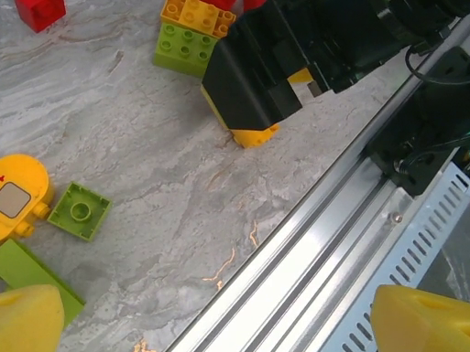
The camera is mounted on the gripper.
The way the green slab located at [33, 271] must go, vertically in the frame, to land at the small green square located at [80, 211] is up.
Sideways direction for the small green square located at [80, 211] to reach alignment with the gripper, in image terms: right.
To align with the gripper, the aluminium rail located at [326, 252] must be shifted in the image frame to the left.
